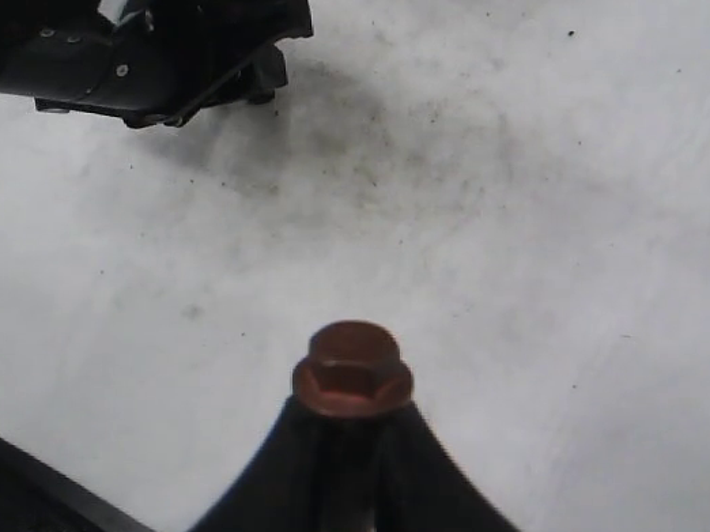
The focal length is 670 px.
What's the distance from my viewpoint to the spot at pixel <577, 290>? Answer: Approximately 37.5 centimeters.
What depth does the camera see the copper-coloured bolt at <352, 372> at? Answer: Somewhere near 10.3 centimeters.
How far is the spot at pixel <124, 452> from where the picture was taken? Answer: Roughly 40.3 centimeters from the viewpoint.
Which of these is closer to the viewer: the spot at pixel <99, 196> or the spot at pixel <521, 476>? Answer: Pretty sure it's the spot at pixel <521, 476>.
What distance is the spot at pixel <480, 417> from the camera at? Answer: It's roughly 37.4 centimeters from the lens.
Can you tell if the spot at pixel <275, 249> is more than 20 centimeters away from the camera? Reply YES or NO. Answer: YES
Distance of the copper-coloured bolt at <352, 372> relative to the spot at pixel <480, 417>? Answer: Around 28.7 centimeters, point to point.
